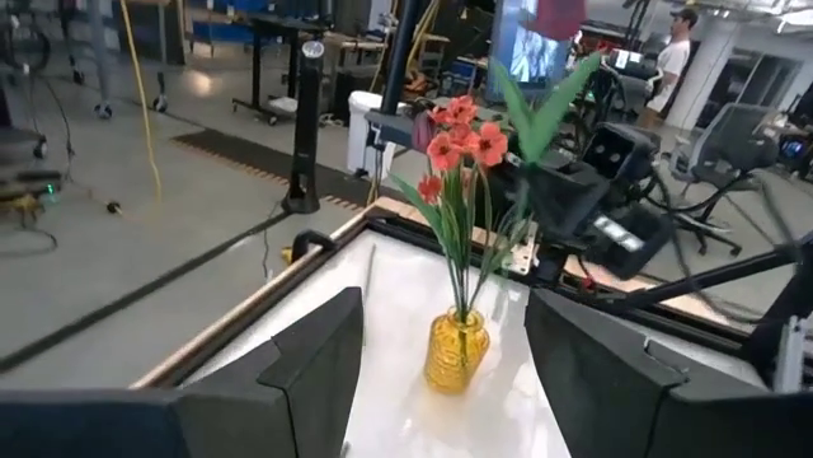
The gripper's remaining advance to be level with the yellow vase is 31.1 cm.
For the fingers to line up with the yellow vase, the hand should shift 4.6 cm right.
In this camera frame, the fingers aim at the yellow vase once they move down.
